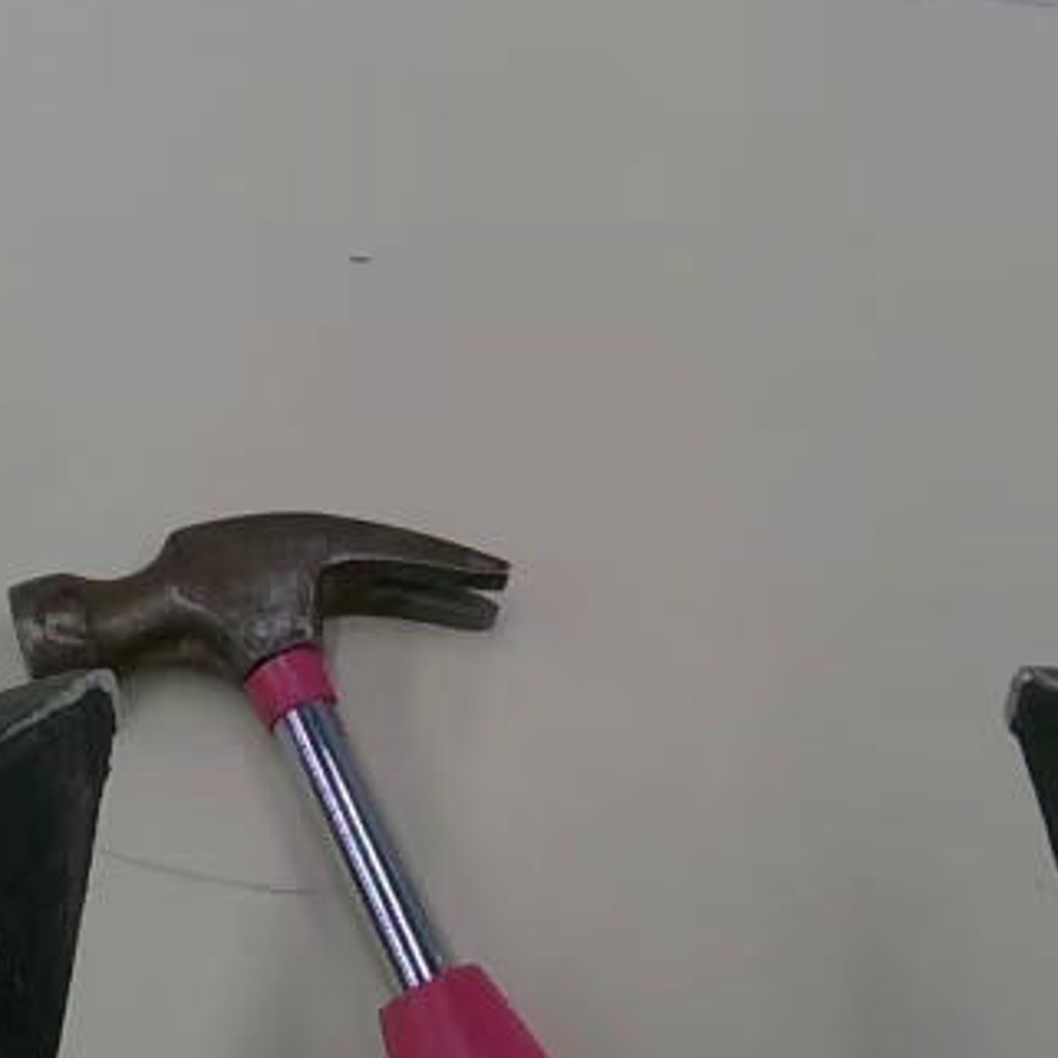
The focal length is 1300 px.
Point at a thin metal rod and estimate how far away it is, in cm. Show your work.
Position in the image: (311, 733)
Edges: (299, 706), (430, 976)
Span in the image = √((430 − 299)² + (976 − 706)²) = 300 px
Physical span ≈ 4.2 cm
Distance = focal length × physical span ÷ span in the image = 1300 × 4.2 ÷ 300 = 18.2 cm
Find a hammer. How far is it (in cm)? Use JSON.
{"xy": [238, 594], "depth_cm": 19.1}
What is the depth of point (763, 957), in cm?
17.3
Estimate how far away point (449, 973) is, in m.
0.163
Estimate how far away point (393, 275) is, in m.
0.247
